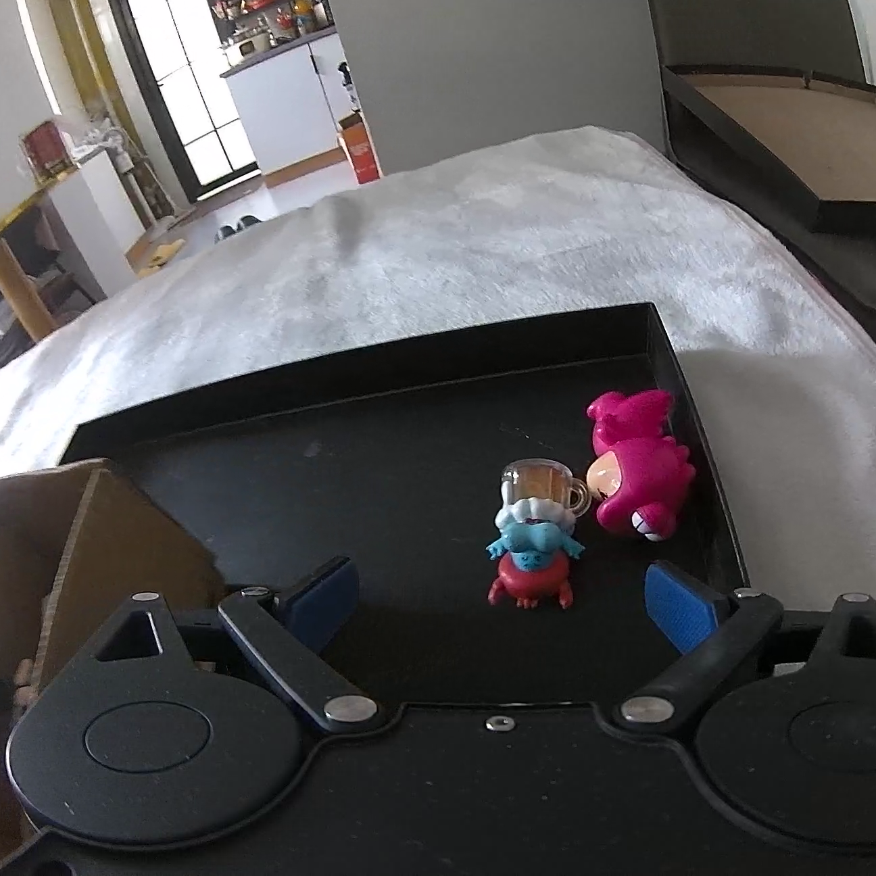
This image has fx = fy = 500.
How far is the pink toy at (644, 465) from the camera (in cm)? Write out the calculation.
Physical size ~ 3.7 cm
Edge pixels: (591, 465), (691, 465)
Size in the image = 691 - 591 = 100 px
Depth = focal length * physical size / size in the image = 500 * 3.7 / 100 = 18.5 cm
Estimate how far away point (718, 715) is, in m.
0.052
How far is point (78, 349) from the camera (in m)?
0.481
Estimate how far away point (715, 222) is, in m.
0.314
